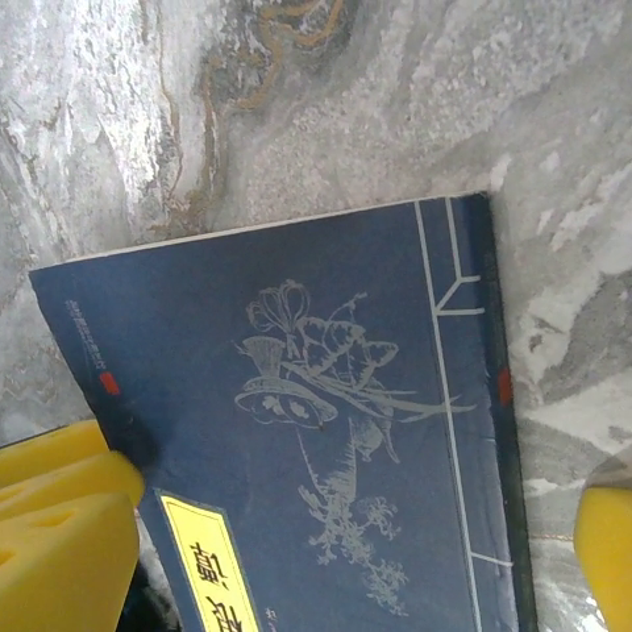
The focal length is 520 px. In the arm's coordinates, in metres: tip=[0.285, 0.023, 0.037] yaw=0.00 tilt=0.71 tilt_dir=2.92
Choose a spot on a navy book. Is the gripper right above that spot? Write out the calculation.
Navy book: at (311, 435)
Where the gripper would land: (397, 479)
Gap right in the picture ≈ -0.021 m
Gap up in the picture ≈ 0.003 m
Picture right, in the arm's axes = (cos(yaw), sin(yaw)) = (cos(0.00), sin(0.00)) = (1.000, 0.000)
Picture up, in the arm's axes = (-sin(yaw), cos(yaw)) = (0.000, 1.000)
Move = gap right × picture right + gap up × picture up = -0.021 × (1.000, 0.000) + 0.003 × (0.000, 1.000) = (-0.021, 0.003) m
Goal = tip + move = (0.285, 0.023) + (-0.021, 0.003) = (0.264, 0.026) m
Length of the move = √((-0.021)² + 0.003²) = 0.021 m
Lined up (within 0.02 m)? 0.021 ≥ 0.02, so no
